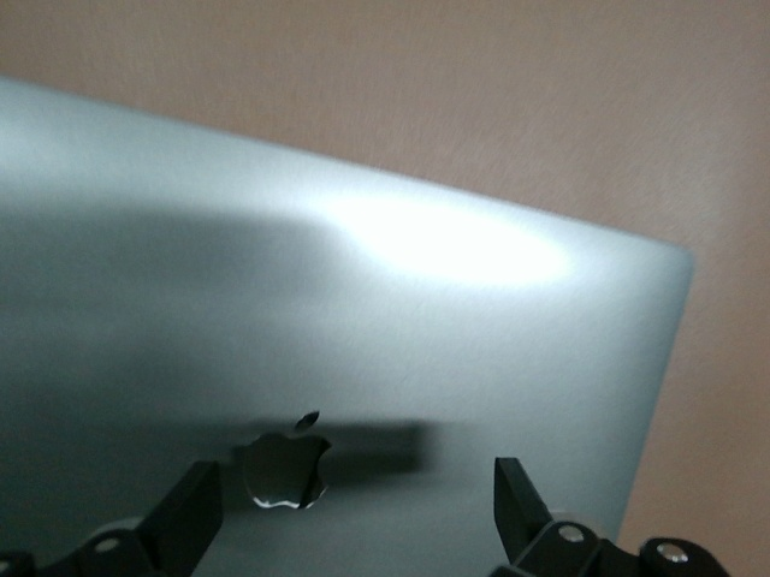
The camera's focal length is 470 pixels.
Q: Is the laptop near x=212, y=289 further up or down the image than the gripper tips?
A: up
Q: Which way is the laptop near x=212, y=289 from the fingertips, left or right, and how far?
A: 1.9 inches to the left
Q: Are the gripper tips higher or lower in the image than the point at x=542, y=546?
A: higher
